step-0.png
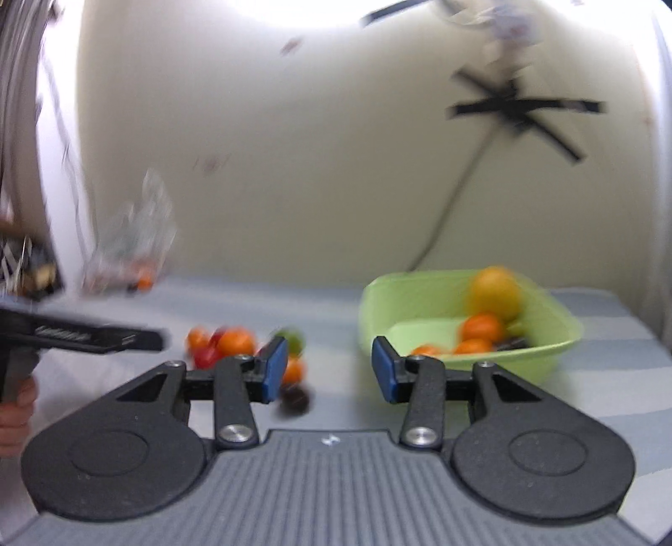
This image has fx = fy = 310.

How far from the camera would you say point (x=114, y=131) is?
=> Roughly 23.2 inches from the viewpoint.
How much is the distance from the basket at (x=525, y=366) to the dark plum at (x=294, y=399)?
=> Looks like 6.7 inches.
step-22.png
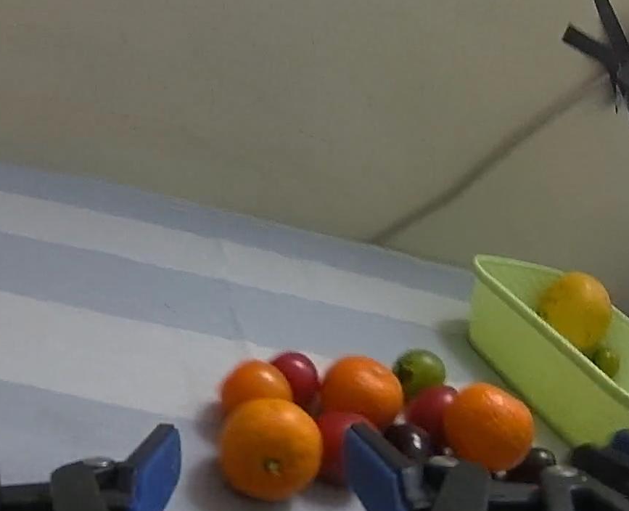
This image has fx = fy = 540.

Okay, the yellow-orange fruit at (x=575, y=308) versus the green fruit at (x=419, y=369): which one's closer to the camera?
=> The green fruit is the nearer one.
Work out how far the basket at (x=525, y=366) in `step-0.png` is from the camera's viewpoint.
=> About 7.1 inches.
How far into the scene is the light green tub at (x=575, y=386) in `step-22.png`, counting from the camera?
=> About 11.1 inches from the camera.
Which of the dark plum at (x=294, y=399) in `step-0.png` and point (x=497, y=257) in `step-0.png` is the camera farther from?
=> Point (x=497, y=257) in `step-0.png`, I'd say.
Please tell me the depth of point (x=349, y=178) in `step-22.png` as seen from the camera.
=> Approximately 17.6 inches.
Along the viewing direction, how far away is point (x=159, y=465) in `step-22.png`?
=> 4.5 inches.
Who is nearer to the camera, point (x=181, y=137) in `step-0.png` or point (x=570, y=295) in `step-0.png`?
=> Closer: point (x=570, y=295) in `step-0.png`
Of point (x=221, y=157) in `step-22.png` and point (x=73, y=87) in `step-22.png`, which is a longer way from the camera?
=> Point (x=221, y=157) in `step-22.png`, by depth.
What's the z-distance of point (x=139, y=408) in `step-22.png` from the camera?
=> Estimated at 7.9 inches.
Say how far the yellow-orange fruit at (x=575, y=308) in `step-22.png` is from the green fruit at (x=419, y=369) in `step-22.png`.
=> Best guess: 7.7 inches.
